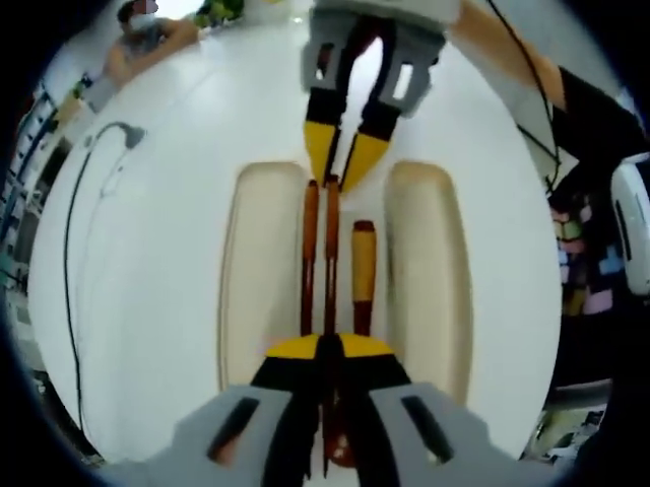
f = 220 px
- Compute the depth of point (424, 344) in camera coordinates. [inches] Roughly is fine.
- 5 inches.
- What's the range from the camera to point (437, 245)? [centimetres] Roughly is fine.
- 15 centimetres.
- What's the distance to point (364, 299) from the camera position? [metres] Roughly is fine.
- 0.13 metres.
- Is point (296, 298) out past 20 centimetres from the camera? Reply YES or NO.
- NO.
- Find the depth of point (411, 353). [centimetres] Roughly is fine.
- 12 centimetres.
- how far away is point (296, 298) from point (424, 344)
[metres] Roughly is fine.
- 0.09 metres.
